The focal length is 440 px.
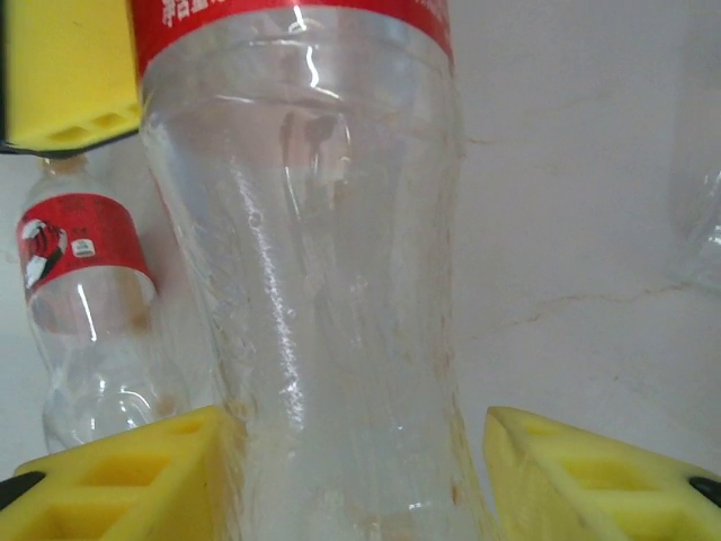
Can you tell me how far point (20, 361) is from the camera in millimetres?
335

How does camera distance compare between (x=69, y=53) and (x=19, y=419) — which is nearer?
(x=69, y=53)

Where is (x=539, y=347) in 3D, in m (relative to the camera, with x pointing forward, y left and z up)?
(0.215, -0.088, -0.037)

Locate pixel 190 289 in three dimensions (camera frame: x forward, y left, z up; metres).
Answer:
(0.301, 0.114, -0.013)

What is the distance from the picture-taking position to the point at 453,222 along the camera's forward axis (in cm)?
25.0

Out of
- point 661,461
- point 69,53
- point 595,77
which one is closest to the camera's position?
point 661,461

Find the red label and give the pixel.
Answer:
(252, 11)

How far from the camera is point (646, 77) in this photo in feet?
0.79

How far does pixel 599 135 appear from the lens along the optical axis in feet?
0.79

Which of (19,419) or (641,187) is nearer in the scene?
(641,187)

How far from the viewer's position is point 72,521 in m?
0.06

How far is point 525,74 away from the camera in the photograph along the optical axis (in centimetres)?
26.8

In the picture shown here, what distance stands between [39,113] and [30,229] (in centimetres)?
19.4

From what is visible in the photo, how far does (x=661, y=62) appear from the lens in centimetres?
24.1

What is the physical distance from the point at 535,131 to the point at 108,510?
0.26m

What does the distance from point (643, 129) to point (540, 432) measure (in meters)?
0.22

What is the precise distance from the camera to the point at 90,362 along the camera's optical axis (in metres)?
0.23

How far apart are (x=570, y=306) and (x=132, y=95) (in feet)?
0.66
